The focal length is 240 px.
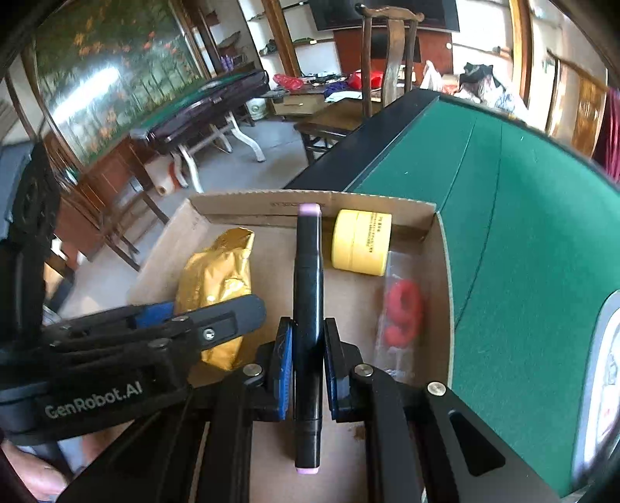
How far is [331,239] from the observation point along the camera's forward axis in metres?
0.182

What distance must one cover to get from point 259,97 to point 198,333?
1.709m

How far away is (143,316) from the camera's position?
0.115 meters

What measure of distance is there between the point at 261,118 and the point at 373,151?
2.738 meters

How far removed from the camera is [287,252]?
18.3 cm

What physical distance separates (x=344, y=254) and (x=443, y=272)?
0.062 m

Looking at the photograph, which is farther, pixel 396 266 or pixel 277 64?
pixel 277 64

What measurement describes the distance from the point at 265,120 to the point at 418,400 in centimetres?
293.8

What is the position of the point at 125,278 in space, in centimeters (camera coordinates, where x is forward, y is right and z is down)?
(140.8, -136.4, 11.6)

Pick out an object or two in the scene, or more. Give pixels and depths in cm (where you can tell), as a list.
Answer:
- box (442, 263): 12.8 cm
- yellow round jar (362, 241): 13.8 cm
- green felt table (522, 231)
- black marker (307, 293): 11.3 cm
- packet (217, 286): 11.7 cm

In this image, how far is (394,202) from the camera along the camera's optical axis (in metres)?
0.151

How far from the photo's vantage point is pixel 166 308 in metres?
0.126

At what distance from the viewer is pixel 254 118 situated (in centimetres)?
237.7

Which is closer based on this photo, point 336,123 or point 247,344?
point 247,344

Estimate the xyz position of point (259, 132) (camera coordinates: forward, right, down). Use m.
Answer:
(2.200, -0.507, -1.365)

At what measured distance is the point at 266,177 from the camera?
164.3 centimetres

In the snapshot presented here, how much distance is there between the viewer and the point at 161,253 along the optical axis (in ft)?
0.539

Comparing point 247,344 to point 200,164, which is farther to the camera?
point 200,164
